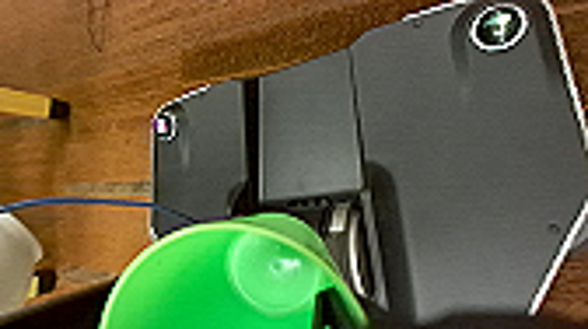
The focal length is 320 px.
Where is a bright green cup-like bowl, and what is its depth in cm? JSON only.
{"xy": [236, 274], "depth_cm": 17.0}
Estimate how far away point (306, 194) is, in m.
0.48
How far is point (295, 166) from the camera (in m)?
0.49
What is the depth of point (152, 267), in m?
0.13
